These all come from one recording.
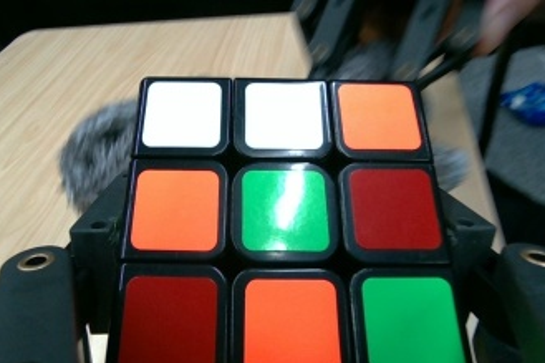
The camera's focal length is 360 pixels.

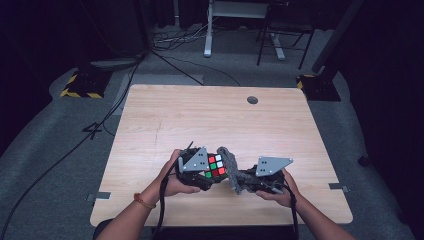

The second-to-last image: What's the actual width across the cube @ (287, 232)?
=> around 21 millimeters
